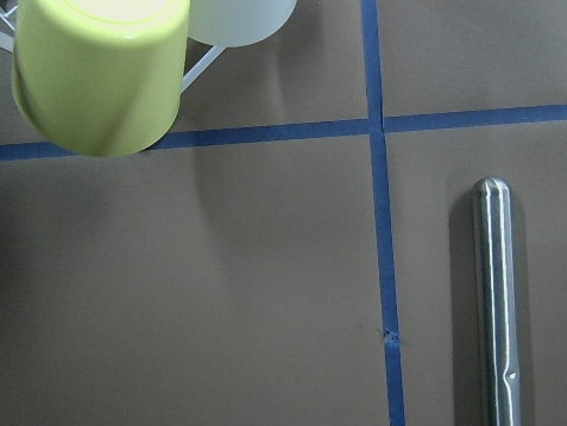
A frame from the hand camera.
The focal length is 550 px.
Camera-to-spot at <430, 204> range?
The depth is 34.2 cm.
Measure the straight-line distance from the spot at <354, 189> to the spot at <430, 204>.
Approximately 4.9 cm.
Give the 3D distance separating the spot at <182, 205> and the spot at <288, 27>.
About 12.9 cm, straight-line.
